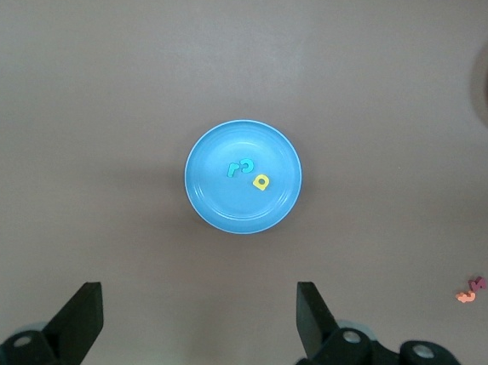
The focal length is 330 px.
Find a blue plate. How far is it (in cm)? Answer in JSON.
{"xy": [242, 169], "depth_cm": 57.3}
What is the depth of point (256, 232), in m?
0.572
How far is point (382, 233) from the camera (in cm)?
59.5
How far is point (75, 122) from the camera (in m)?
0.574
